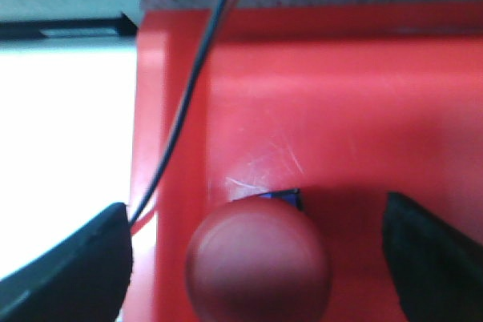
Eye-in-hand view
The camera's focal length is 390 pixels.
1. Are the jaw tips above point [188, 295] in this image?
yes
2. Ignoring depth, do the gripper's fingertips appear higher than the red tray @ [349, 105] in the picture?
no
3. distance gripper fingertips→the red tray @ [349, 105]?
8.3 centimeters
